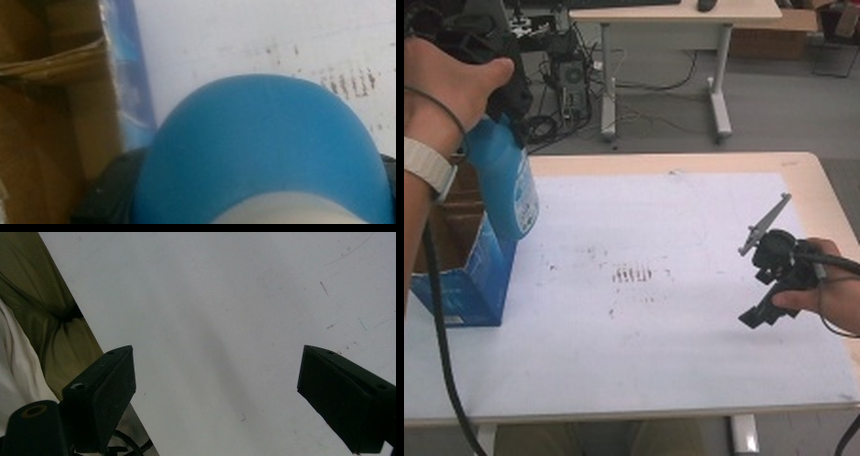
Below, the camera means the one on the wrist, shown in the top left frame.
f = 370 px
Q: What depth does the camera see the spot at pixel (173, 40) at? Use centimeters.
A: 42.9 cm
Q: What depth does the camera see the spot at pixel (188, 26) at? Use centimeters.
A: 42.9 cm
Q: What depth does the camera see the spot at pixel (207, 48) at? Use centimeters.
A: 42.8 cm
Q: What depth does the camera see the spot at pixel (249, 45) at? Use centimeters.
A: 42.8 cm
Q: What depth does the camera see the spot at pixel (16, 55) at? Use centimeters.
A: 33.2 cm
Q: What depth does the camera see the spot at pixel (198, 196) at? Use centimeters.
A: 7.3 cm
